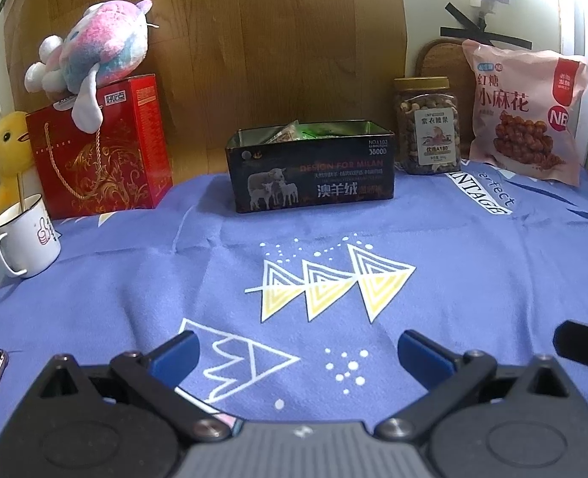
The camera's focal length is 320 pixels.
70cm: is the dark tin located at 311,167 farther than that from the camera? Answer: No
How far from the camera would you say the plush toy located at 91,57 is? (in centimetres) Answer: 28.9cm
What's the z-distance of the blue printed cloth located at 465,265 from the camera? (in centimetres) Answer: 25.7cm
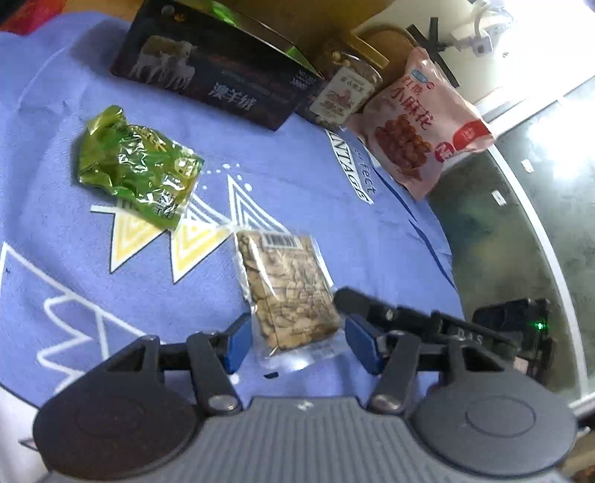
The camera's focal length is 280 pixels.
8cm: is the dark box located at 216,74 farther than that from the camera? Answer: Yes
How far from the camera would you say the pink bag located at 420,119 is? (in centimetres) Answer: 41.5cm
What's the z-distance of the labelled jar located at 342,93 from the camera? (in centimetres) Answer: 34.9cm
